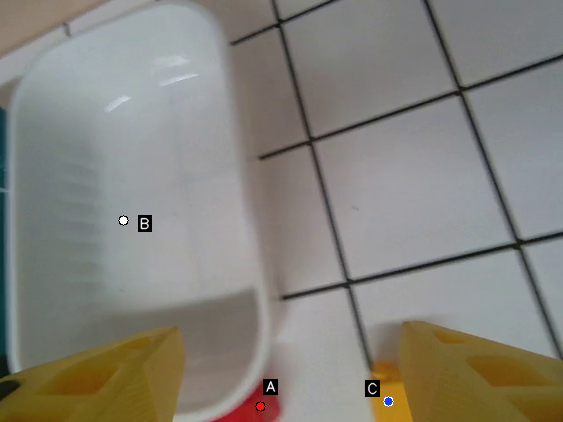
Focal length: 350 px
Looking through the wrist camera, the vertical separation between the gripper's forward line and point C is 9.2 cm down.
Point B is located 22.2 cm from the end effector's fingertips.
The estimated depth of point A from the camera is 20.0 cm.
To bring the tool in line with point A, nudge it left.
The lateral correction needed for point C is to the right.
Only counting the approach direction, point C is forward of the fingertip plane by 4.8 cm.
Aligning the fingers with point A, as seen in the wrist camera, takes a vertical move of 11.6 cm down.
